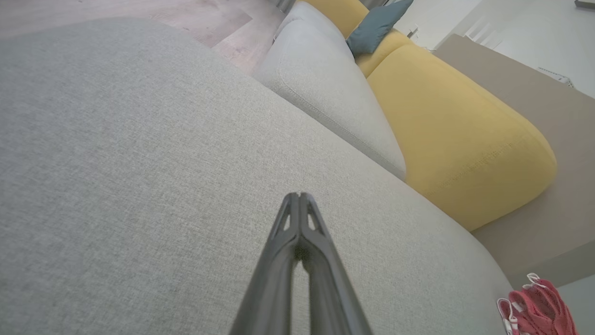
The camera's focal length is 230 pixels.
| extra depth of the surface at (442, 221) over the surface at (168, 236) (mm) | 354 |
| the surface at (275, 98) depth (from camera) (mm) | 430 |
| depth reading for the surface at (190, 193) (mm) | 195 |
